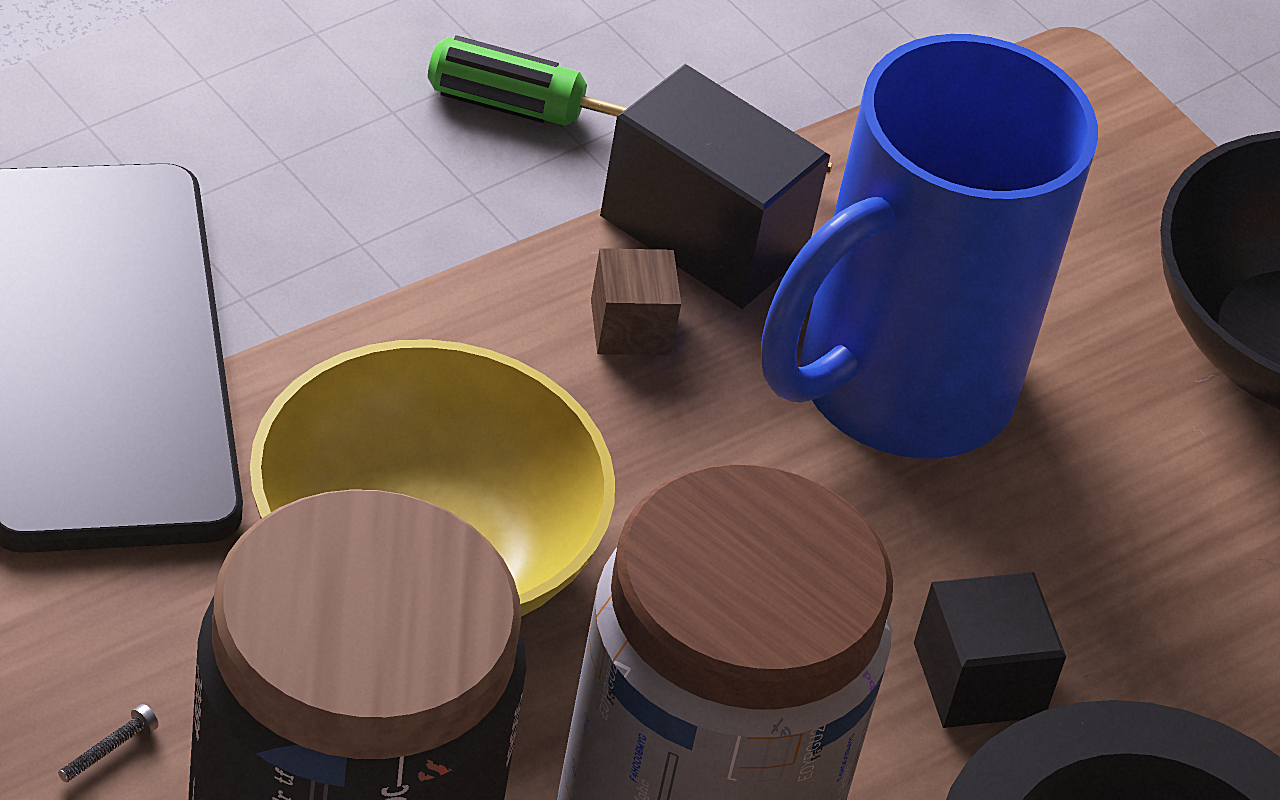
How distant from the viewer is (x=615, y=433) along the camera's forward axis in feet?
3.343

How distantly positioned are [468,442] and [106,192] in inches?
5.52

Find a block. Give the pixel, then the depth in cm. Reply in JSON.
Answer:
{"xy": [713, 184], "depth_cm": 103.5}

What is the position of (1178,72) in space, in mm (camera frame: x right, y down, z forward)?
(176, -107, 1158)

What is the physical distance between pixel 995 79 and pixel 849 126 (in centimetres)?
12.4

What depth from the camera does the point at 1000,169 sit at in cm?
102.2

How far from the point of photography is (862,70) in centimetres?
113.9

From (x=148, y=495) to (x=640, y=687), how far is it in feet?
0.627

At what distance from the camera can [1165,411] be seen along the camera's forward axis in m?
1.053

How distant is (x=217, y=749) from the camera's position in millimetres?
818

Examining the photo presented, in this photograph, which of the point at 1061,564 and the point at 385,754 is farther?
the point at 1061,564

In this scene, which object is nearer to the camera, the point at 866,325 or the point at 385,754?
the point at 385,754

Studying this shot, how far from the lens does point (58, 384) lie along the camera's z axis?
99.3 centimetres

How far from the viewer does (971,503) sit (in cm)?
101.9

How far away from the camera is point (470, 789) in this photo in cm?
82.1

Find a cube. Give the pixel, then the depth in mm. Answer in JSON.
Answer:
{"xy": [988, 649], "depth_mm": 944}

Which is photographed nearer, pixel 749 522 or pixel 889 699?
pixel 749 522

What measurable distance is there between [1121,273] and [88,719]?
357 mm

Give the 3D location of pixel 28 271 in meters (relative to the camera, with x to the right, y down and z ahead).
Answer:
(-0.176, -0.037, 1.021)
